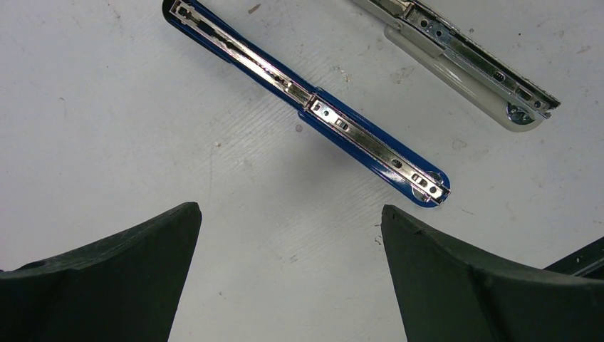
**Measured only along the gripper's pointing direction, how far away from the fingertips is the blue stapler at (306, 99), in m?**
0.126 metres from the fingertips.

